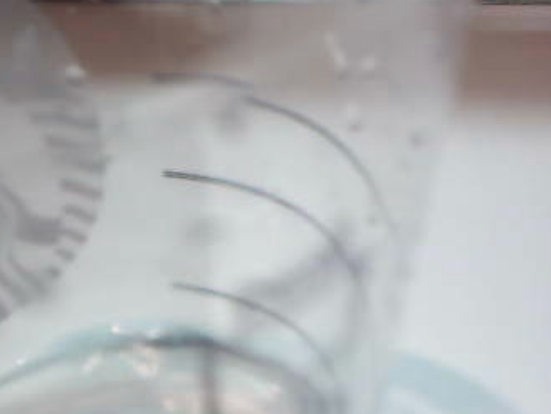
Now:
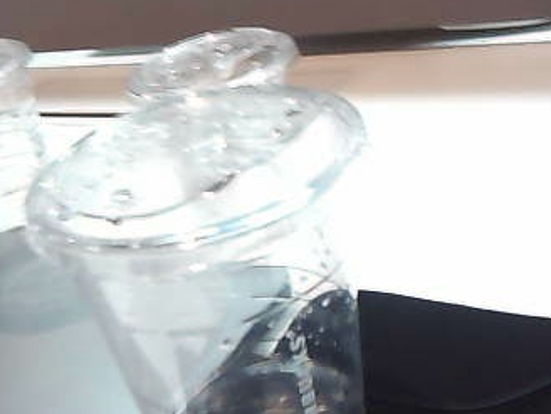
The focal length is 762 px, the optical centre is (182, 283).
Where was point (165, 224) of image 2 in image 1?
out of view
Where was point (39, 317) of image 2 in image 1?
out of view
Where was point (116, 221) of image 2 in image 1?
out of view
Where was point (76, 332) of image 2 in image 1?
out of view
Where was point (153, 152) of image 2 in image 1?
out of view
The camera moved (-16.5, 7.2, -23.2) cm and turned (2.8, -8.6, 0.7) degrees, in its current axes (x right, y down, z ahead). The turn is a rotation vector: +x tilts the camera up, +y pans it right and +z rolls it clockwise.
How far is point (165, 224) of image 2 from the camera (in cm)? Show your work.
Match in image 1: out of view, so can't triangulate
Estimated depth ≈ 18.1 cm
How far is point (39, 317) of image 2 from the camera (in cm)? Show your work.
Match in image 1: out of view, so can't triangulate
Estimated depth ≈ 41.2 cm
